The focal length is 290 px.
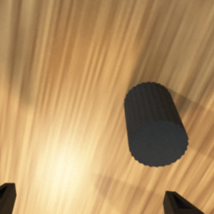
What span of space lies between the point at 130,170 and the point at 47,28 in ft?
0.231

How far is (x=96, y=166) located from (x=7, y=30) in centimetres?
6.7

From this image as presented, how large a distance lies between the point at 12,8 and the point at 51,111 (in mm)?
40

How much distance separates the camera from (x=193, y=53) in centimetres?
10.3

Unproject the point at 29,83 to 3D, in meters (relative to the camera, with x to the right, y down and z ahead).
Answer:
(-0.029, -0.009, 0.107)

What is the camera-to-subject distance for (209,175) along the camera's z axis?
13.1 cm

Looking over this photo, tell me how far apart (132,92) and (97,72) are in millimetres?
15

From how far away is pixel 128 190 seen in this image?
0.136 m

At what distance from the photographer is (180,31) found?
0.323ft

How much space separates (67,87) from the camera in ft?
0.356

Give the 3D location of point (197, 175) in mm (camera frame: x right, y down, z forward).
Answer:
(39, 30, 131)

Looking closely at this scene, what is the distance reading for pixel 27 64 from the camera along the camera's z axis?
10.4 cm

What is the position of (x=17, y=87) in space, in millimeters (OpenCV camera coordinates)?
(-34, -7, 108)

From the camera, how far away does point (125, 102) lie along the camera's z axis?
0.356 ft

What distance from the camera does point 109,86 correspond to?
0.109 meters

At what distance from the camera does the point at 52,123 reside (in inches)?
4.60
